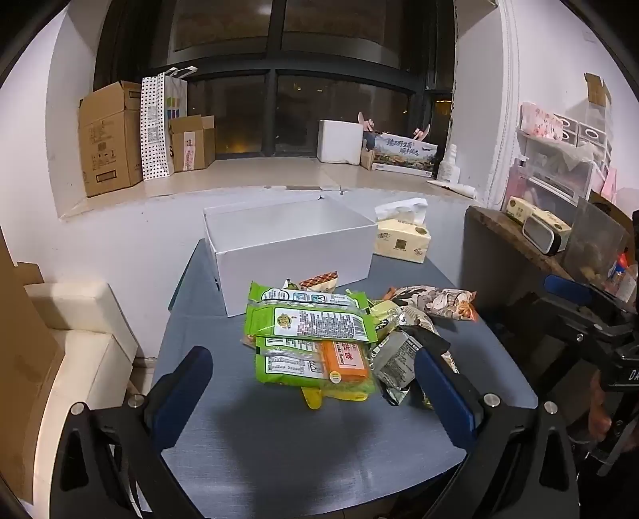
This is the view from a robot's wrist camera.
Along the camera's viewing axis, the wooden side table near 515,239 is 0.518 m out.
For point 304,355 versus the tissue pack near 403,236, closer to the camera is point 304,355.
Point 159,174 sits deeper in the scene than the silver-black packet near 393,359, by 0.420 m.
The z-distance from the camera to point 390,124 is 1.017 m.
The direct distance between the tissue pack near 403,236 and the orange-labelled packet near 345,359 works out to 0.367 m.
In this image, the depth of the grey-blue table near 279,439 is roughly 0.229 m.
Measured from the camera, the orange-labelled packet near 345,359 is 0.264 m away.
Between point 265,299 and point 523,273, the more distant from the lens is point 523,273.
